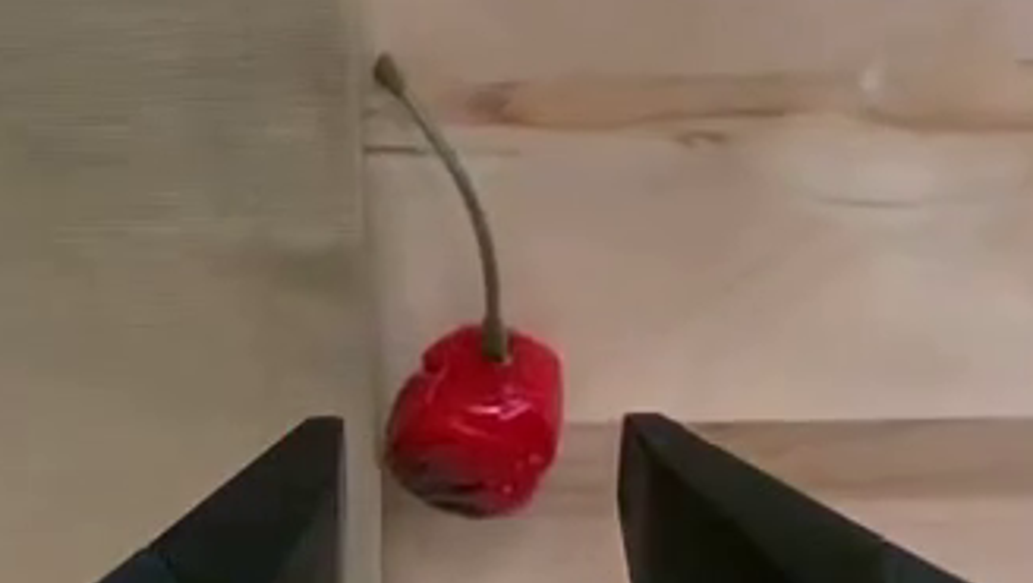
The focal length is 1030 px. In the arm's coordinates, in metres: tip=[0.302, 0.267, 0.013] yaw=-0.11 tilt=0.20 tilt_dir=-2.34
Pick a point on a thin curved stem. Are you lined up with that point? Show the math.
Thin curved stem: pixel (392, 80)
Spot straight below the gripper: (501, 439)
Gap right in the image: about -0.015 m
Gap up in the image: about 0.034 m
Image right, in the arm's axes = (cos(yaw), sin(yaw)) = (cos(-0.11), sin(-0.11)) = (0.994, -0.110)
Image up, in the arm's axes = (-sin(yaw), cos(yaw)) = (0.110, 0.994)
Move = gap right * image right + gap up * image up = -0.015 * (0.994, -0.110) + 0.034 * (0.110, 0.994) = (-0.011, 0.035) m
Target = tip + move = (0.302, 0.267) + (-0.011, 0.035) = (0.291, 0.302) m
Distance to move = sqrt((-0.011)^2 + 0.035^2) = 0.037 m
Lined up (within 0.02 m)? 0.037 >= 0.02, so no
